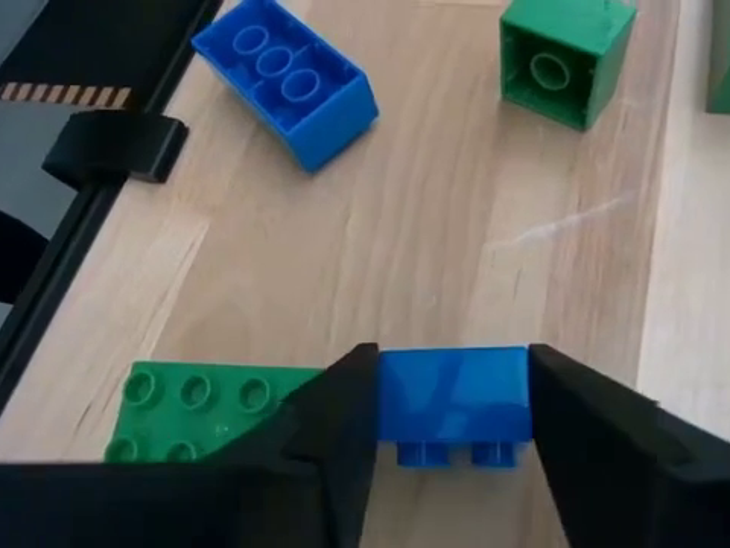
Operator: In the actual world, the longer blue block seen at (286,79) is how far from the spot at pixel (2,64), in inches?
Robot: 79.2 in
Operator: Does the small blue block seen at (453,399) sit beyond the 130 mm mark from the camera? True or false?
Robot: false
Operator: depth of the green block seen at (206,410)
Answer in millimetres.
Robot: 125 mm
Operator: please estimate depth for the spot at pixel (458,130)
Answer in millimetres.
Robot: 159 mm
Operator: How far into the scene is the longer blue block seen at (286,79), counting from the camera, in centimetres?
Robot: 15.7 cm
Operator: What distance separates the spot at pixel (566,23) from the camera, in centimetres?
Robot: 12.7 cm
